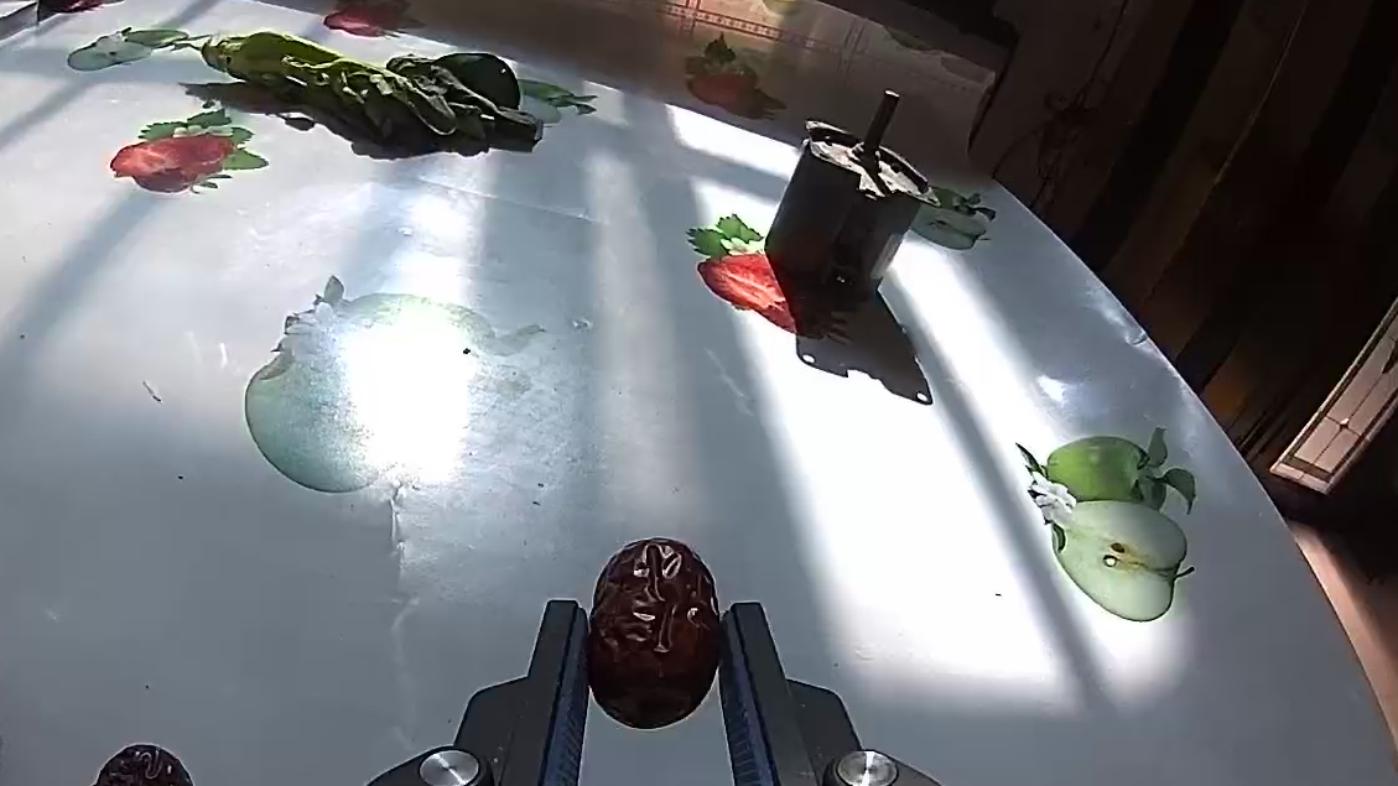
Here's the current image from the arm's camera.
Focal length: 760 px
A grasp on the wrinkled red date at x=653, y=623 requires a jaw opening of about 2.0 centimeters.
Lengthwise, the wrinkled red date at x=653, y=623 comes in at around 3.0 centimeters.
